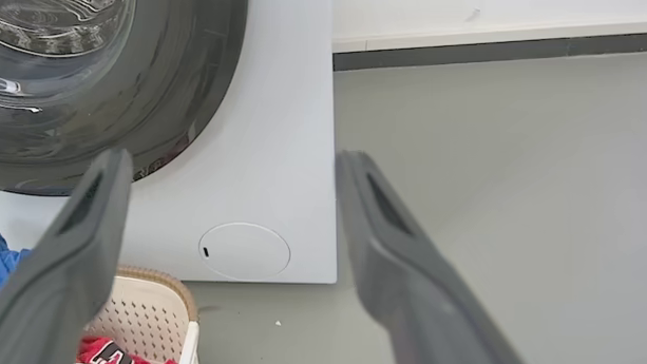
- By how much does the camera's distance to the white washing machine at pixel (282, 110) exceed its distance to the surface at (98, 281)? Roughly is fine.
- 43cm.
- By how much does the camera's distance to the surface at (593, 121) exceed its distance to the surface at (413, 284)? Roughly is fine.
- 90cm.
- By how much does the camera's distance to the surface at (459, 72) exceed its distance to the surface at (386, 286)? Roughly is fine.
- 105cm.
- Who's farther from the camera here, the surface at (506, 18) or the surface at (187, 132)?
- The surface at (506, 18).
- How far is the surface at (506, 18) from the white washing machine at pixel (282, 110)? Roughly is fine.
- 75cm.
